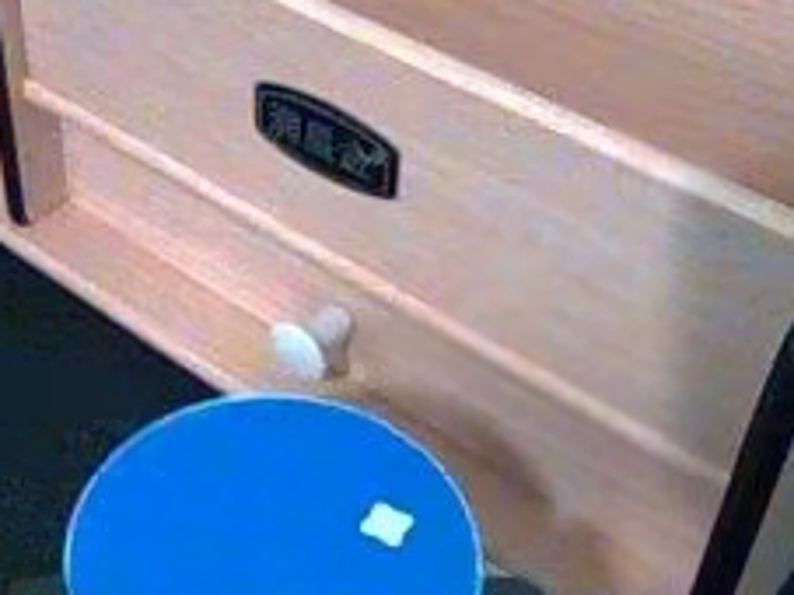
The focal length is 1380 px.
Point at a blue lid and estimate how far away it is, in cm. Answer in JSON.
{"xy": [239, 589], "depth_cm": 15.2}
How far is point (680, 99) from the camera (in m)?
0.24
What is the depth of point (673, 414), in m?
0.20
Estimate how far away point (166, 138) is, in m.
0.26
